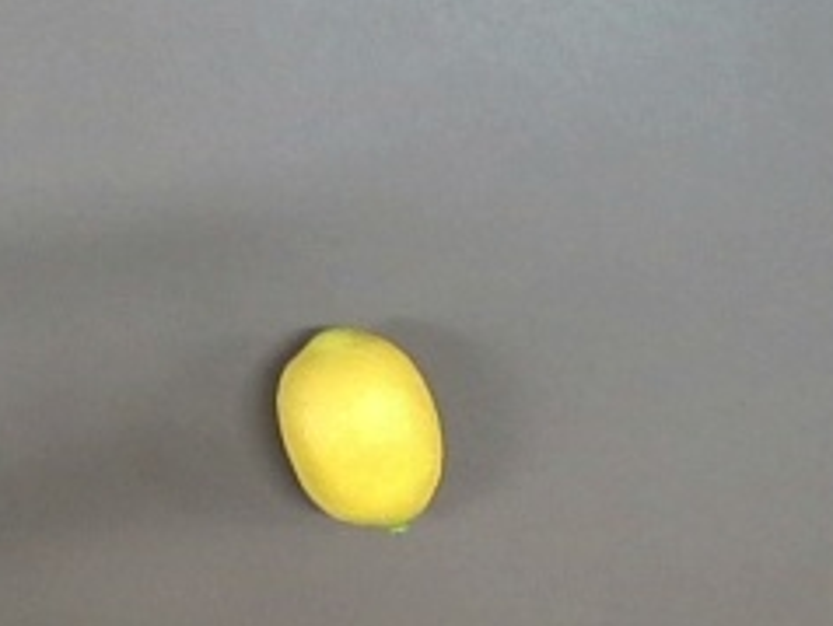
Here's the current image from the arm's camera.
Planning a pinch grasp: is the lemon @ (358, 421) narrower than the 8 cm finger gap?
yes
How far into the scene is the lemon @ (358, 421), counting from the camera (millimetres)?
539
